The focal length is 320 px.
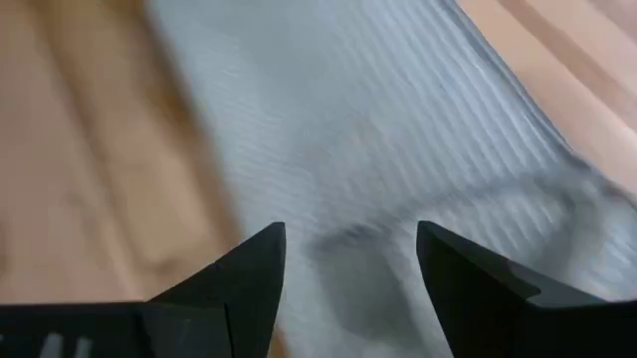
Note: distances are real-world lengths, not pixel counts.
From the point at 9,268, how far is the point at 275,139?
0.515ft

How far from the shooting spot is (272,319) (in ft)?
0.292

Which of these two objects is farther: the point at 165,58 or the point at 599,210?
the point at 165,58

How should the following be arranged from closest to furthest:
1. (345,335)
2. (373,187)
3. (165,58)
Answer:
(345,335)
(373,187)
(165,58)

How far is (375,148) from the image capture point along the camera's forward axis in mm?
180

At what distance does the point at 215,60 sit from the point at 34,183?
12.7 cm

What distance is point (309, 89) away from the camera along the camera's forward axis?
0.193 m

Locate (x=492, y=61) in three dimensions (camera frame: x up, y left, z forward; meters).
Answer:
(0.072, -0.102, 0.193)

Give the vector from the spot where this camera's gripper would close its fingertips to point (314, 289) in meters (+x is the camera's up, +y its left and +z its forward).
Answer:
(-0.036, 0.015, 0.050)

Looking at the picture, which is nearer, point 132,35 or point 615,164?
point 615,164

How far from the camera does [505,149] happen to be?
17.6cm

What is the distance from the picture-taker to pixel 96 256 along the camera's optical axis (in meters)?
0.170

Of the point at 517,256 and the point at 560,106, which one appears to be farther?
the point at 560,106

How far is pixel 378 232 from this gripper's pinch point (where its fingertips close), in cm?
6.0

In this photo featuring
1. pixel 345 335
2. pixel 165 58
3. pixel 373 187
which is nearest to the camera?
pixel 345 335

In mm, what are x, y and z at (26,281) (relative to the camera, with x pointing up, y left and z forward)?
(-54, 156, 167)

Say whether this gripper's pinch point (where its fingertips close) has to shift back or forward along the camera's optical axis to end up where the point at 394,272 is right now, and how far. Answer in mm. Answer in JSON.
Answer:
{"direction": "forward", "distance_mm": 51}

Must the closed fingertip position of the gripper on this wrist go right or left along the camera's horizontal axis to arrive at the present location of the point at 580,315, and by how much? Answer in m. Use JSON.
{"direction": "right", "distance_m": 0.027}

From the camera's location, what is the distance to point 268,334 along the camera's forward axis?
85 mm

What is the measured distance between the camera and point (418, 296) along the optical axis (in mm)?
156

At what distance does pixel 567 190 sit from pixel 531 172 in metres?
0.019

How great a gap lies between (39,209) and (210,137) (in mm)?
103

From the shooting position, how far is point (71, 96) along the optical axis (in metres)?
0.201

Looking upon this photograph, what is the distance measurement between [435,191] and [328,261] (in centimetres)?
6.7

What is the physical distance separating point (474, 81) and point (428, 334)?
0.143 metres

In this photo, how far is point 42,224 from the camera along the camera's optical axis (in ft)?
0.579

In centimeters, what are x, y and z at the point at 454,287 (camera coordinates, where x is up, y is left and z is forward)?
(-2.7, -3.3, 8.1)
